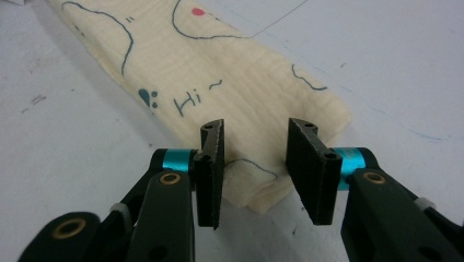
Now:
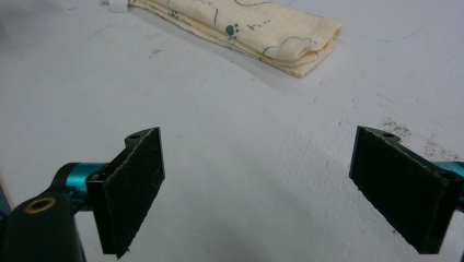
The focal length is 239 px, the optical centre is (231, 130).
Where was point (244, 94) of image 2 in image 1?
hidden
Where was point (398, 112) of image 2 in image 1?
out of view
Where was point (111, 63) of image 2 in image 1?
out of view
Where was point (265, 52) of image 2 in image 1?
hidden
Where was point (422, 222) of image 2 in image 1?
on the gripper
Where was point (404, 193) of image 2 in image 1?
on the gripper
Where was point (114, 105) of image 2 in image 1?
out of view
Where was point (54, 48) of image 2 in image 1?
out of view
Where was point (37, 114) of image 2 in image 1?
out of view
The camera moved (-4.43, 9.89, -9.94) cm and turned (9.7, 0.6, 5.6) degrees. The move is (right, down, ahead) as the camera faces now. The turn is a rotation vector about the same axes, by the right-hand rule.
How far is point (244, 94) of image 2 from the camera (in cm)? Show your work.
In image 1: hidden, so can't triangulate
Estimated depth ≈ 19.5 cm
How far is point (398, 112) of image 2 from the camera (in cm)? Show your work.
In image 1: out of view, so can't triangulate
Estimated depth ≈ 16.8 cm
